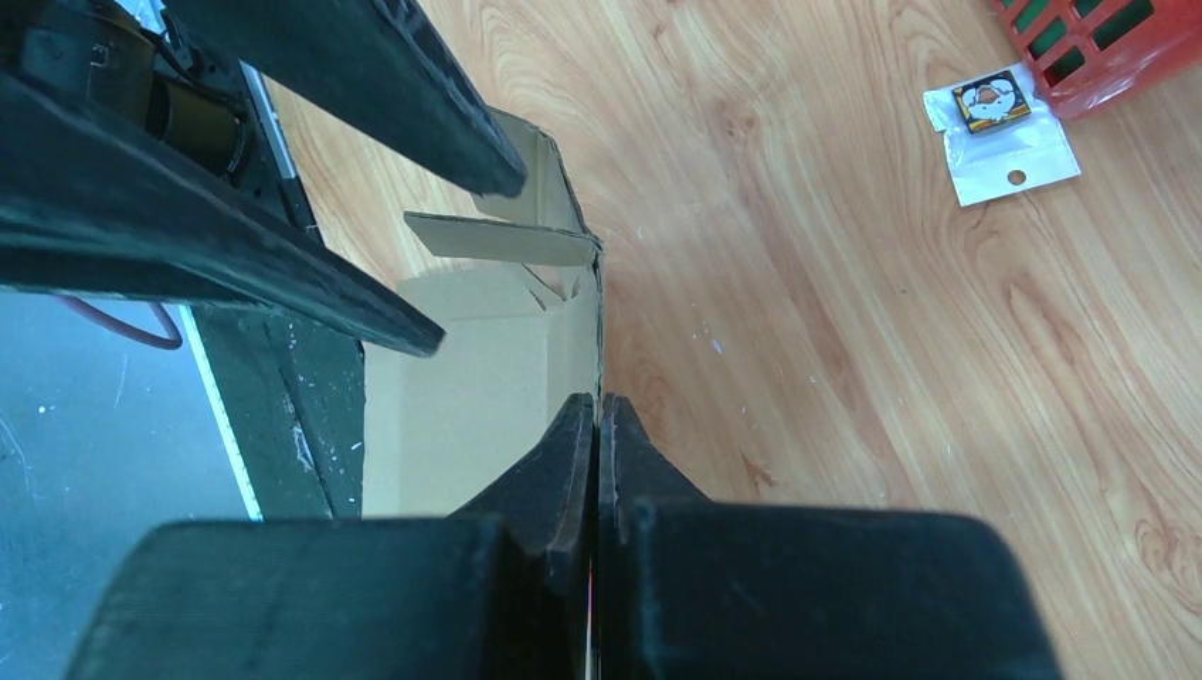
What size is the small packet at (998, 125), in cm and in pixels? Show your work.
True size ≈ 6.0 cm
Endpoints: (984, 77), (1019, 191)
Apparent size = √((1019 − 984)² + (191 − 77)²) = 119 px
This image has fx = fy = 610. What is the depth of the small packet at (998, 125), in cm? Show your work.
Depth = focal length × true size ÷ apparent size = 610 × 6.0 ÷ 119 = 30.8 cm
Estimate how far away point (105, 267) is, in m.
0.090
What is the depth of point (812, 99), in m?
0.328
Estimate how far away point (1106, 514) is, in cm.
28.9
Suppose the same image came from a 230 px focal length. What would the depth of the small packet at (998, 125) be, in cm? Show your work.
Depth = focal length × true size ÷ apparent size = 230 × 6.0 ÷ 119 = 11.6 cm
